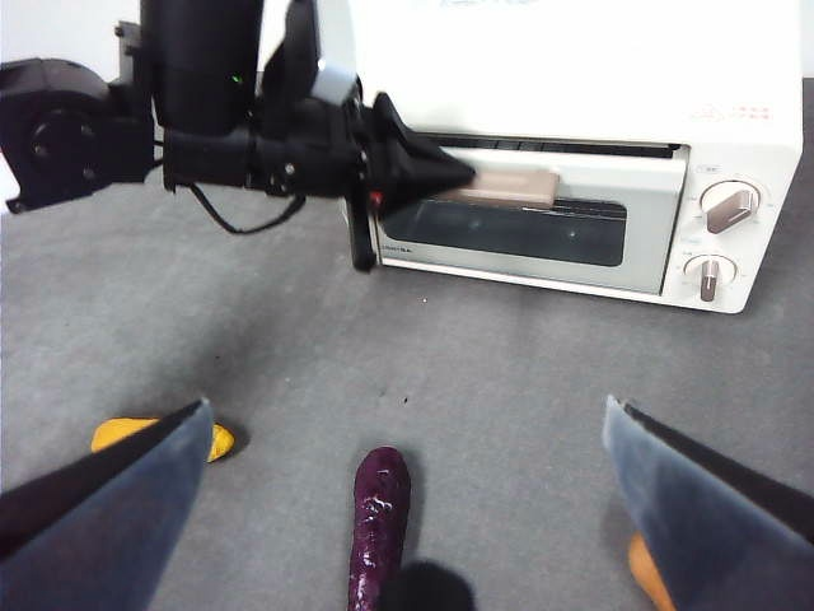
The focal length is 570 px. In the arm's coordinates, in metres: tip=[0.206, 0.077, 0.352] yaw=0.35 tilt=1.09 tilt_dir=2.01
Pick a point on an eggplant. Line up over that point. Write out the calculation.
Eggplant: at (379, 522)
Where the gripper would land: below the picture
Offset right in the picture ≈ -0.071 m
Offset up in the picture ≈ 0.089 m
Picture right, in the arm's axes = (cos(yaw), sin(yaw)) = (cos(0.35), sin(0.35)) = (0.939, 0.343)
Picture up, in the arm's axes = (-sin(yaw), cos(yaw)) = (-0.343, 0.939)
Move = offset right × picture right + offset up × picture up = -0.071 × (0.939, 0.343) + 0.089 × (-0.343, 0.939) = (-0.097, 0.059) m
New position = tip + move = (0.206, 0.077) + (-0.097, 0.059) = (0.109, 0.136) m
Length of the move = √((-0.097)² + 0.059²) = 0.114 m
Lined up already (within 0.02 m)? 0.114 ≥ 0.02, so no
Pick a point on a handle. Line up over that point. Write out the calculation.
Handle: at (510, 192)
Where the gripper would land: below the picture
Offset right in the picture ≈ 0.044 m
Offset up in the picture ≈ 0.255 m
Picture right, in the arm's axes = (cos(yaw), sin(yaw)) = (cos(0.35), sin(0.35)) = (0.939, 0.343)
Picture up, in the arm's axes = (-sin(yaw), cos(yaw)) = (-0.343, 0.939)
Move = offset right × picture right + offset up × picture up = 0.044 × (0.939, 0.343) + 0.255 × (-0.343, 0.939) = (-0.046, 0.255) m
New position = tip + move = (0.206, 0.077) + (-0.046, 0.255) = (0.160, 0.332) m
Length of the move = √((-0.046)² + 0.255²) = 0.259 m
Lined up already (within 0.02 m)? 0.259 ≥ 0.02, so no
